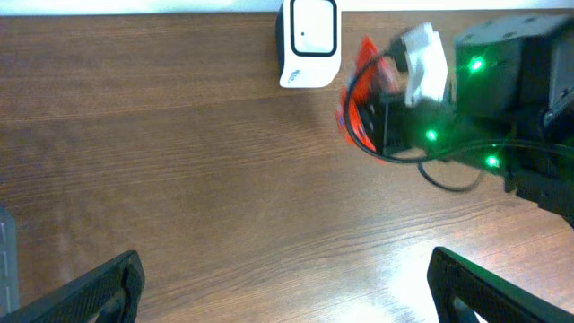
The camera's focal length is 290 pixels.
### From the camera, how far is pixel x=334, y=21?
Close to 43.3 cm.

